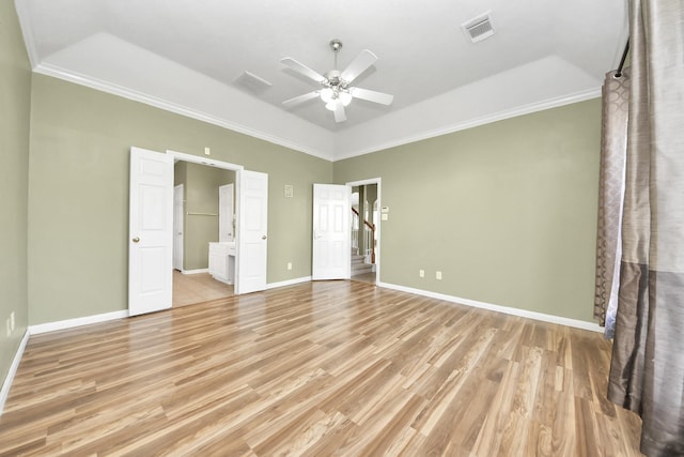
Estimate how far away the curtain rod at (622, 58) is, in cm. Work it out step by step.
Endpoints: (629, 36), (617, 78)
Actual size: about 40.3 cm
Size in the image = sqrt((629 - 617)^2 + (78 - 36)^2) = 44 px
Focal length: about 240 px
Depth = focal length * actual size / size in the image = 240 * 40.3 / 44 = 219.8 cm
